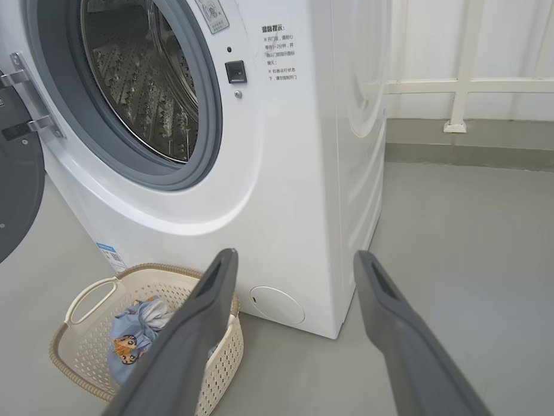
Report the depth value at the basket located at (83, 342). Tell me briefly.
Approximately 50.5 cm.
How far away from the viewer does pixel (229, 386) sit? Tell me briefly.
I'd say 48.5 cm.
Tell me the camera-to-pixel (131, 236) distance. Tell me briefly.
Around 58.3 cm.
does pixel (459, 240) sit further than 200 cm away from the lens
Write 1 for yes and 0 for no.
0
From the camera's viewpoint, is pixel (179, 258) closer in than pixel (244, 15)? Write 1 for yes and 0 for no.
0
